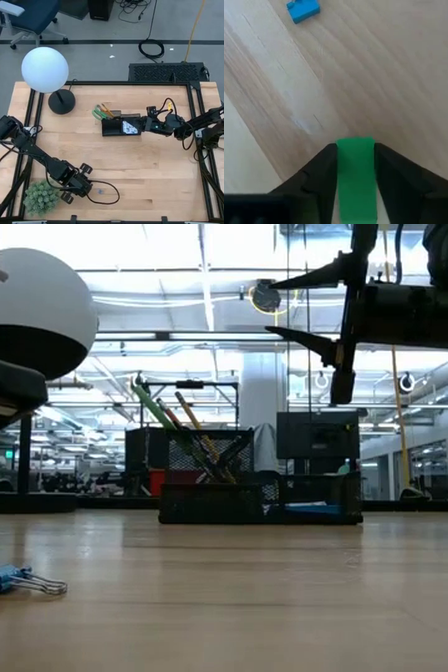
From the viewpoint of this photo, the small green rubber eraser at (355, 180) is 4 in away.
